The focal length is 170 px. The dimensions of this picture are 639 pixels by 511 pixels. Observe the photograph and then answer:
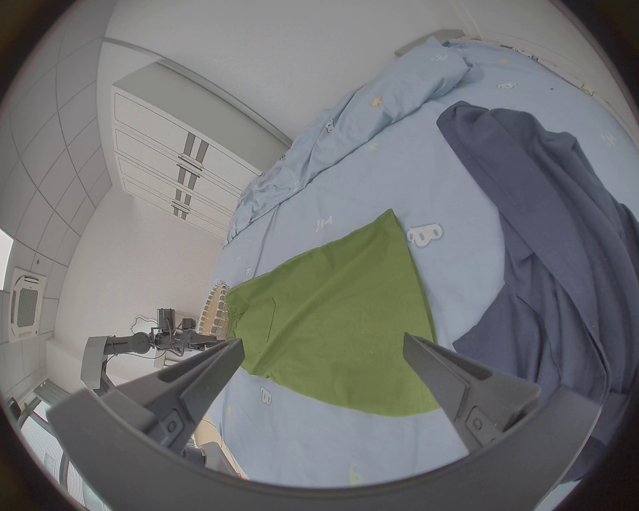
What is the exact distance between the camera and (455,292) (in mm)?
161

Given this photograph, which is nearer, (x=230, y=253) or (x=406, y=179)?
(x=406, y=179)

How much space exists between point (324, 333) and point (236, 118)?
1.702m

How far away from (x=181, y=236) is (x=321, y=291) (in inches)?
119.10

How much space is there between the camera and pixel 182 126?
2.723ft

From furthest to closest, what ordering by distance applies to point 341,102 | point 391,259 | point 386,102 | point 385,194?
1. point 341,102
2. point 386,102
3. point 385,194
4. point 391,259

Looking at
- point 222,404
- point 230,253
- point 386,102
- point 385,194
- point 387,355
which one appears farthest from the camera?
point 230,253

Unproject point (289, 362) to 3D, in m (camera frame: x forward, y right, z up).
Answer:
(0.253, -0.048, -0.173)

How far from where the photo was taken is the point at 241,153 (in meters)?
1.117

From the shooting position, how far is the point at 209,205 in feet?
5.462

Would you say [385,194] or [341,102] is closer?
[385,194]

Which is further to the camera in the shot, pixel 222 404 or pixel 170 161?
pixel 170 161

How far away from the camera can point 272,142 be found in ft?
4.475

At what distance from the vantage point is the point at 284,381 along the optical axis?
24.2cm

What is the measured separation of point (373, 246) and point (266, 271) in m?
0.359

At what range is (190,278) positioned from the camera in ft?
9.251

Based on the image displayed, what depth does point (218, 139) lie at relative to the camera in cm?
99.6

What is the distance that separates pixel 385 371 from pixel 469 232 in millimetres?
196

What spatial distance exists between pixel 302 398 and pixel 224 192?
171.9 cm

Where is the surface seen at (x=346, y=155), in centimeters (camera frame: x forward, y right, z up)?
(45.5, 8.1, 29.3)

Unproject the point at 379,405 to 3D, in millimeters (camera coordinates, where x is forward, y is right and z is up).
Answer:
(153, 69, -170)

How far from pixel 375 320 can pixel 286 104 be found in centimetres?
165.4

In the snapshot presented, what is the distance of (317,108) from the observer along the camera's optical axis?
3.770ft
